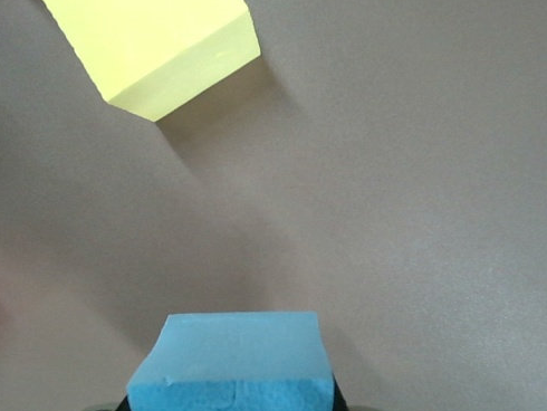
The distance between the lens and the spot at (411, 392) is 8.7 inches.
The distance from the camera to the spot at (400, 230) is 8.5 inches.
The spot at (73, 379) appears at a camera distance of 9.0 inches.
